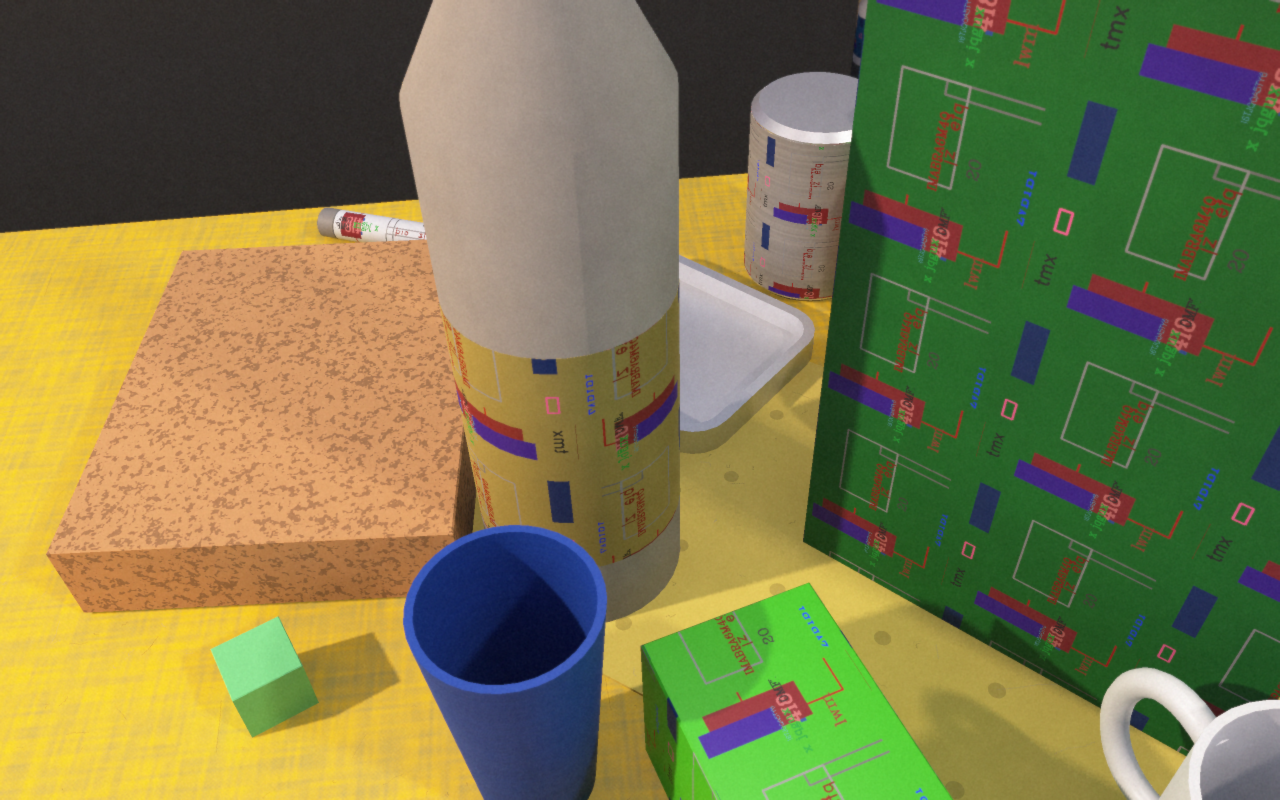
From the lens, the block at (x=264, y=676) is about 43cm away.
From the lens, the box at (x=276, y=437) is about 50cm away.
From the lens, the can at (x=798, y=182) is about 57cm away.
From the lens, the cup at (x=511, y=635) is about 40cm away.
From the lens, the spot at pixel (x=866, y=246) is about 38cm away.
From the lens, the spot at pixel (x=836, y=422) is about 44cm away.
As far as I can tell, the spot at pixel (x=795, y=509) is 52cm from the camera.
